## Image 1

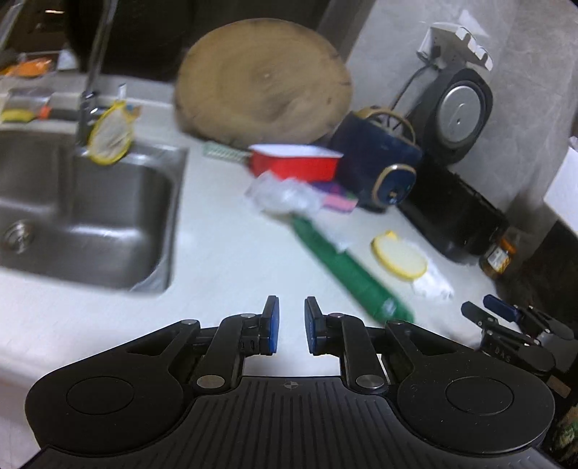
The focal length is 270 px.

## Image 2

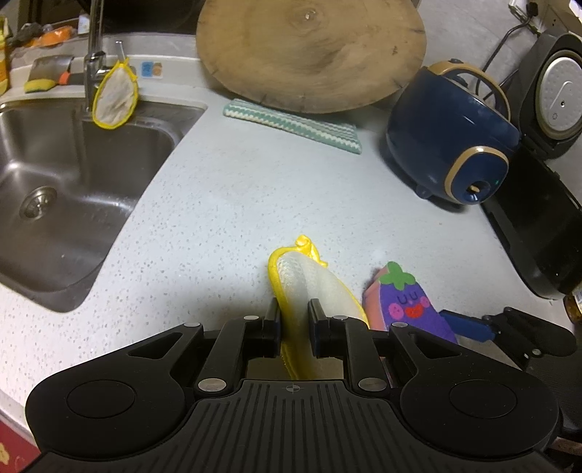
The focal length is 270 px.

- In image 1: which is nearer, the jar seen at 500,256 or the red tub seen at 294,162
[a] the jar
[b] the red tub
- [b]
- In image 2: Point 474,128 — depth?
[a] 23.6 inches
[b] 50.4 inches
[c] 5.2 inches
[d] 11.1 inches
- [d]
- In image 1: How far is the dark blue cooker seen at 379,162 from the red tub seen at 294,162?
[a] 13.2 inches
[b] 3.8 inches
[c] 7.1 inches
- [c]
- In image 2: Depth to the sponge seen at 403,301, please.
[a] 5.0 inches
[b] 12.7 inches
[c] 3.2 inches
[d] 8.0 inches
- [d]
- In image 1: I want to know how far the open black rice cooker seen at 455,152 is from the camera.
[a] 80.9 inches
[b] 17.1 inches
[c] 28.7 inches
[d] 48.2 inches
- [c]
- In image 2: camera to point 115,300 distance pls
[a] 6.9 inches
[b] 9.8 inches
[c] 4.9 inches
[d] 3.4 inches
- [a]
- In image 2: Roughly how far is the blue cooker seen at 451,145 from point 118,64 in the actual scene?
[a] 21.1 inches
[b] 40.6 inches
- [a]
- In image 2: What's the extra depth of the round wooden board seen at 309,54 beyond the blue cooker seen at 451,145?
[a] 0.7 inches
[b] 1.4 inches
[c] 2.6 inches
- [c]
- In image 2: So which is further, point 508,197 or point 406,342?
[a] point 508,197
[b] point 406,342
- [a]
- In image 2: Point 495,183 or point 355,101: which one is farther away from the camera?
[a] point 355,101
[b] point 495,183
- [a]
